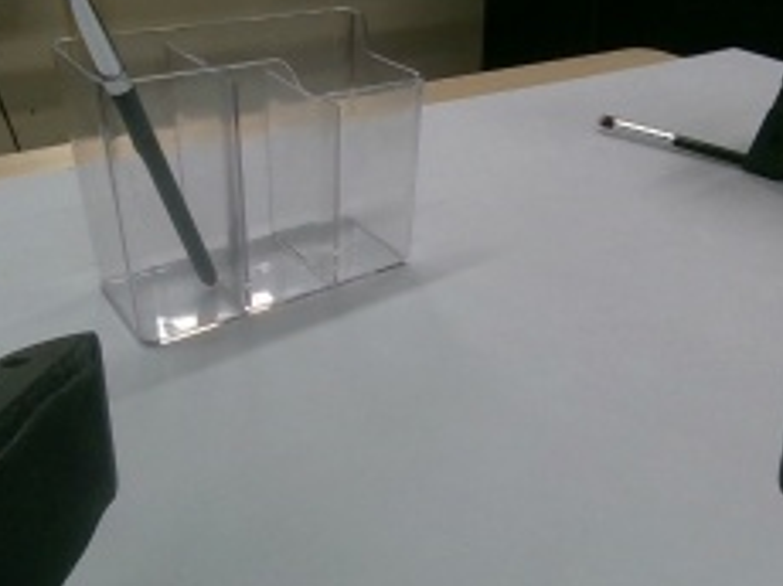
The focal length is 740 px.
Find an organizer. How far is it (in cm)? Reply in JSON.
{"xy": [280, 110], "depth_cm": 26.0}
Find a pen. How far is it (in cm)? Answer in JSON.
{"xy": [90, 28], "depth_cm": 21.3}
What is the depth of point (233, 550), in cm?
20.6
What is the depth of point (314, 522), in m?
0.215
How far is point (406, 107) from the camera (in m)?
0.294
